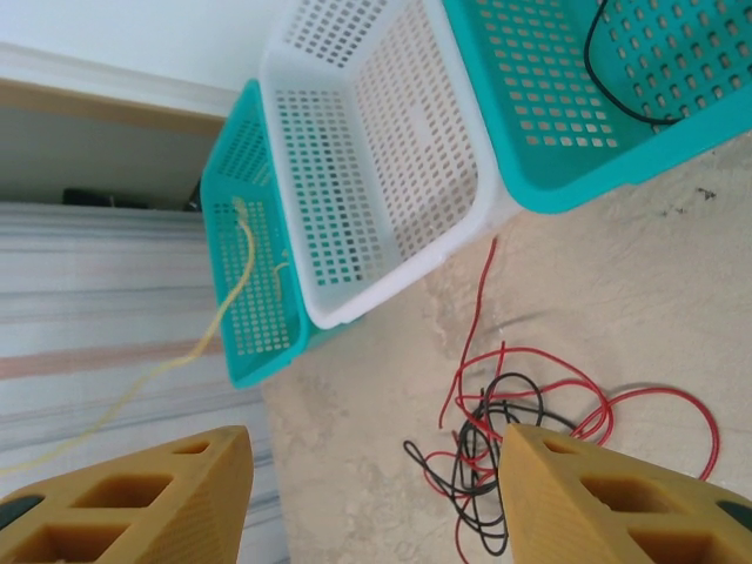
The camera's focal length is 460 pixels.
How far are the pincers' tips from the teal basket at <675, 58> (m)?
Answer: 0.316 m
